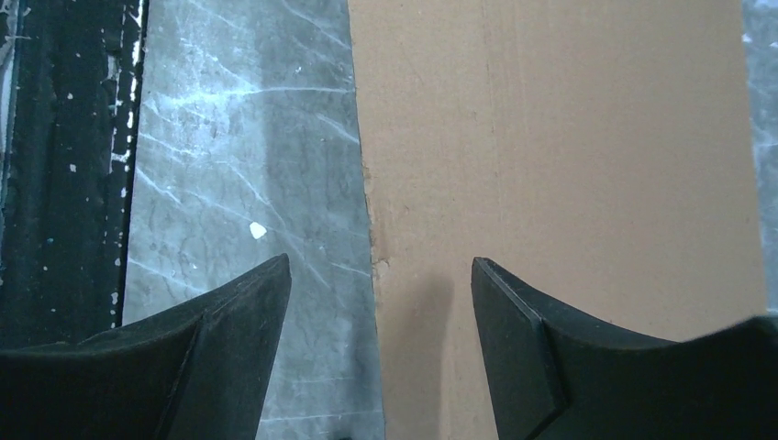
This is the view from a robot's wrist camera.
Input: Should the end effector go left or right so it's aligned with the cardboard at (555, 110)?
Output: right
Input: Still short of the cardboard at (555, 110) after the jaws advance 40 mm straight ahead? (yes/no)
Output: yes
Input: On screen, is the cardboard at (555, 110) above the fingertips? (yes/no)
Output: yes
